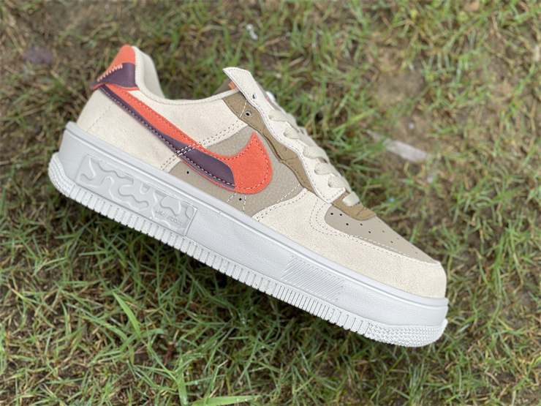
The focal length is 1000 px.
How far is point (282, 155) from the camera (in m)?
0.619
